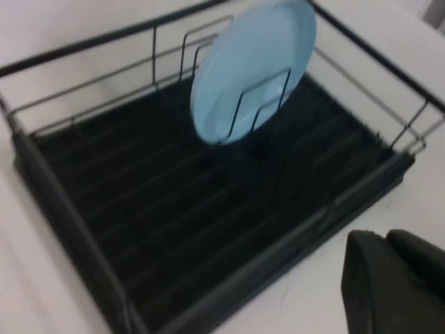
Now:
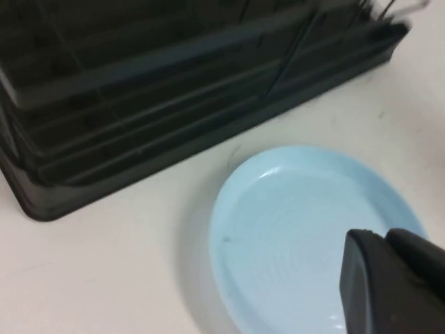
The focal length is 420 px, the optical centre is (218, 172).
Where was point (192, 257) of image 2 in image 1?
out of view
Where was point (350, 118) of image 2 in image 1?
hidden
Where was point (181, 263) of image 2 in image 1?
out of view
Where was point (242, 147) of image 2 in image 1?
[291, 287]
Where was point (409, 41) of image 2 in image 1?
[417, 158]
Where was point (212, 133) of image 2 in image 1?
[267, 282]
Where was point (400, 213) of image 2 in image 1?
out of view
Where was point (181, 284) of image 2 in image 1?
out of view
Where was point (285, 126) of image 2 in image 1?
[323, 261]
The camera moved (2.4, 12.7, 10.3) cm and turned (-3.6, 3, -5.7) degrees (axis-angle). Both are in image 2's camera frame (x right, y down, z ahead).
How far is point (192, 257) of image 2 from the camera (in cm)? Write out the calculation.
Match in image 1: out of view, so can't triangulate
Estimated depth ≈ 31.3 cm
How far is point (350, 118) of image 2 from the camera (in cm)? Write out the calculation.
Match in image 1: hidden, so can't triangulate
Estimated depth ≈ 42.4 cm
